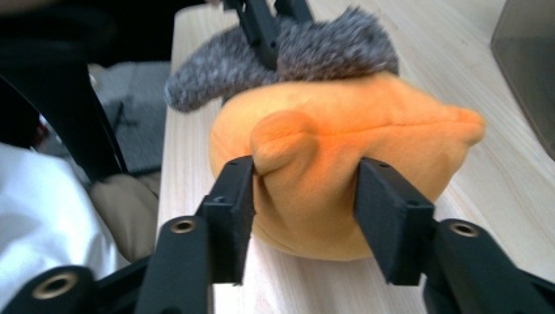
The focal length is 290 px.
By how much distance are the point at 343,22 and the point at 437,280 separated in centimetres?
12.3

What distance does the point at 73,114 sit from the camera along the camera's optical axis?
37.7 cm

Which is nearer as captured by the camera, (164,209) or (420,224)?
(420,224)

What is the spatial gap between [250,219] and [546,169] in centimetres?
24.5

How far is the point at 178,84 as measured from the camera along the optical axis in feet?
0.586

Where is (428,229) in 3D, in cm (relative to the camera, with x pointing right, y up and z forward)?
(3.7, -1.8, 7.0)

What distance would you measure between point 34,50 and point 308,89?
1.089 feet

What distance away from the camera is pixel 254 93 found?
0.143 m

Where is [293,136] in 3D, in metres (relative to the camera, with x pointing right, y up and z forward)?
(0.006, 0.007, 0.096)

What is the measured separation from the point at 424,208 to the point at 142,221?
0.304 meters

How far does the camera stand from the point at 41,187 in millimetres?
287

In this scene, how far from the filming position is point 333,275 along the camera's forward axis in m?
0.180

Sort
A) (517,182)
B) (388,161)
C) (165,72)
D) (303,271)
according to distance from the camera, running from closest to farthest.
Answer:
(388,161) < (303,271) < (517,182) < (165,72)

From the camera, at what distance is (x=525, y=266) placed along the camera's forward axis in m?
0.173

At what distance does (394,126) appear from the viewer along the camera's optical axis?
109 millimetres

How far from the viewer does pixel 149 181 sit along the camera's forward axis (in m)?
0.355

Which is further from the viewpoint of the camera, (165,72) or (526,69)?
(165,72)
